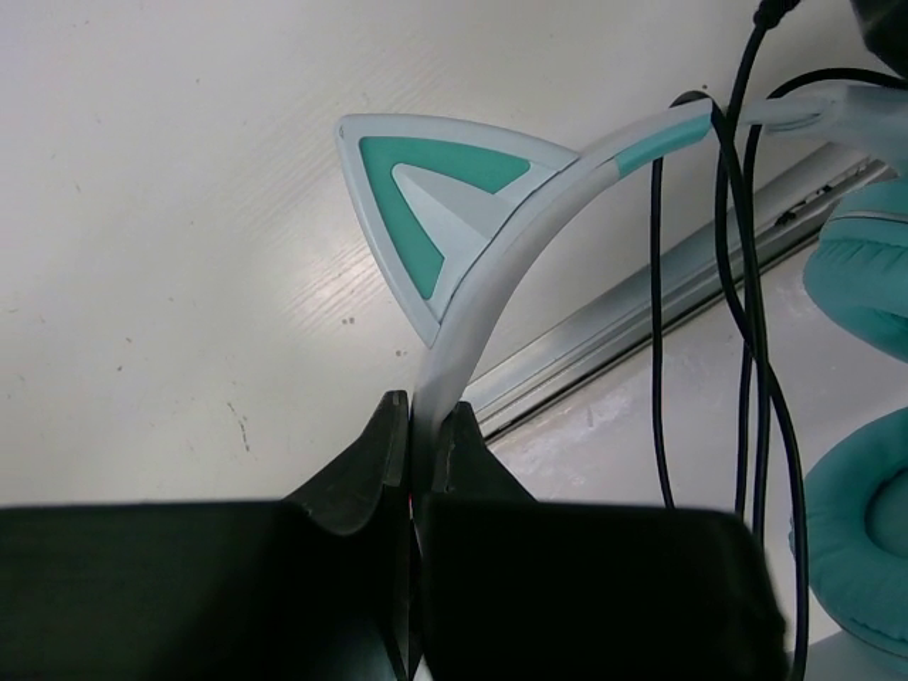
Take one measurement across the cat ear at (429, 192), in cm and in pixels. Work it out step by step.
Real size ≈ 4.1 cm
Edge pixels: (339, 122), (491, 241)
Size in pixels = √((491 - 339)² + (241 - 122)²) = 193 px
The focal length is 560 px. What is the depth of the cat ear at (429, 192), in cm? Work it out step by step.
Distance from the camera = focal length · real size / size in pixels = 560 · 4.1 / 193 = 11.9 cm
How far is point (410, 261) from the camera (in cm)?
12.3
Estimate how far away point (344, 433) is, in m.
0.405
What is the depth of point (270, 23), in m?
0.335
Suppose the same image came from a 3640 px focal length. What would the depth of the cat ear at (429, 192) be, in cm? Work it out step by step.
Distance from the camera = focal length · real size / size in pixels = 3640 · 4.1 / 193 = 77.3 cm
